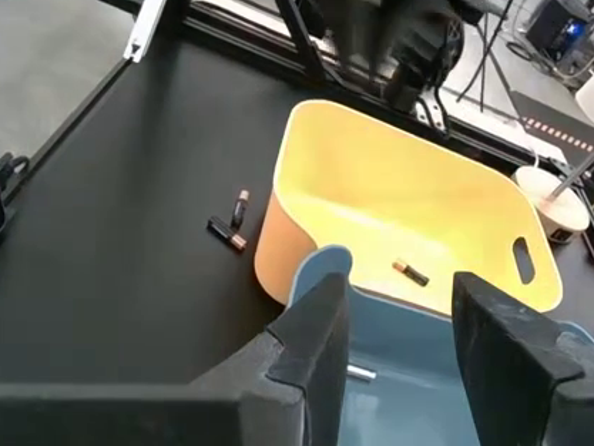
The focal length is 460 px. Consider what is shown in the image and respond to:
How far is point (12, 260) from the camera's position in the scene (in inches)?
15.03

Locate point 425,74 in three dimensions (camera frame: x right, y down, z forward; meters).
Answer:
(0.197, -0.227, 0.689)

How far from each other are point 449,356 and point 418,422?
2.47 inches

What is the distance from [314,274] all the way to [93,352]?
0.172m

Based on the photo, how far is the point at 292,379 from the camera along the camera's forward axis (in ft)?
0.200

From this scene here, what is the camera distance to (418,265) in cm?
52.8

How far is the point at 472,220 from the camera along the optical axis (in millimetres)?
538

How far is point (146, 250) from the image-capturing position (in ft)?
1.404

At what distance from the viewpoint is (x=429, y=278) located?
0.513 m

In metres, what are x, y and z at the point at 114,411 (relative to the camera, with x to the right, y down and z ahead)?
(-0.014, 0.015, 0.038)

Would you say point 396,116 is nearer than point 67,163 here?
No

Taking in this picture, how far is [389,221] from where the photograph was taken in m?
0.559

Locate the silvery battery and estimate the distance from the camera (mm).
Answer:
(361, 374), 398 mm

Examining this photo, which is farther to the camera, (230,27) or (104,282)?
(230,27)

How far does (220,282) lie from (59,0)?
2.287 meters

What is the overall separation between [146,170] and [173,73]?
7.57 inches

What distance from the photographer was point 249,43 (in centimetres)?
71.8
